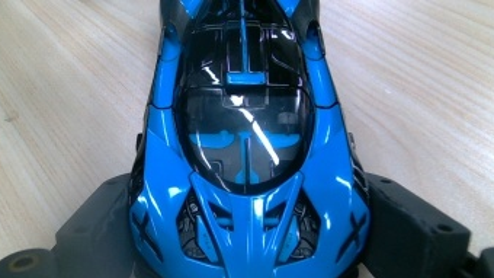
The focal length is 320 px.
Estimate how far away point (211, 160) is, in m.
0.090
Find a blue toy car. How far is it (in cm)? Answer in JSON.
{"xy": [249, 219], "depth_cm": 8.3}
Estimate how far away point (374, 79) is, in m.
0.141
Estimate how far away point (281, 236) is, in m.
0.082
